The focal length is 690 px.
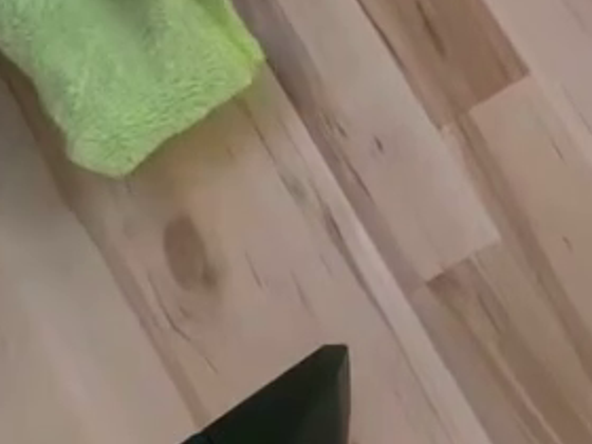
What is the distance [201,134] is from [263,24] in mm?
51

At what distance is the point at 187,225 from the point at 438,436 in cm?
12.8

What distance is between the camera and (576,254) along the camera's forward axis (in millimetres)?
247

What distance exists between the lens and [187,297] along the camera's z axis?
0.913 ft

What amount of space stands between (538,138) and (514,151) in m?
0.010

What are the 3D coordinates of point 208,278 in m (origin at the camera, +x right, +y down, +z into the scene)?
(-0.033, 0.022, 0.278)

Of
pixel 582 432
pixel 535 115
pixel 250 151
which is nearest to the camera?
pixel 582 432

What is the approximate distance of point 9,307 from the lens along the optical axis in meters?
0.294

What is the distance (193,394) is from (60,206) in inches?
3.68

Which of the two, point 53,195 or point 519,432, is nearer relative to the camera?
point 519,432

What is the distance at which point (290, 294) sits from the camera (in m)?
0.269

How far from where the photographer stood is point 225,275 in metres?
0.276

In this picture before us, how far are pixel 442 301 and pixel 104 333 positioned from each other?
13.3 centimetres

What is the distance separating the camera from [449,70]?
0.883ft

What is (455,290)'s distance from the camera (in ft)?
0.837

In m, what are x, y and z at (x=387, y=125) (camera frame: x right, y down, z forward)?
(0.037, -0.038, 0.271)

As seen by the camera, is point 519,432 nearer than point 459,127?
Yes

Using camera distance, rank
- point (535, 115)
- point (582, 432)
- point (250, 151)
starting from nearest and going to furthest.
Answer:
point (582, 432) < point (535, 115) < point (250, 151)

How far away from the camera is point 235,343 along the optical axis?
27.1 centimetres

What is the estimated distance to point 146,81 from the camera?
27.2 cm

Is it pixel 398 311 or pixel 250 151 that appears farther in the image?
pixel 250 151

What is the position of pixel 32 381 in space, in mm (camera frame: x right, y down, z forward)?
(-101, 63, 287)

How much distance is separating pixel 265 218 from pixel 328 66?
66mm
